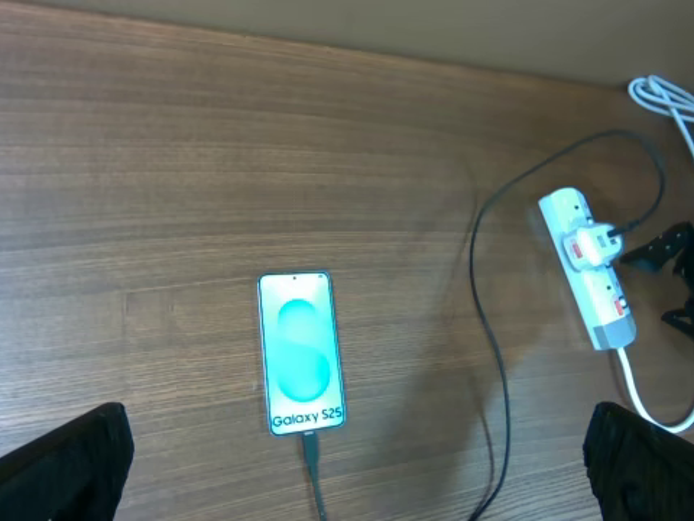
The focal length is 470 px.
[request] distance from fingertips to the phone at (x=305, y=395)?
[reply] about 34.8 cm
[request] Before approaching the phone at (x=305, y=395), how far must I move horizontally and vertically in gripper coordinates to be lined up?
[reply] left by 5.2 cm, then down by 22.5 cm
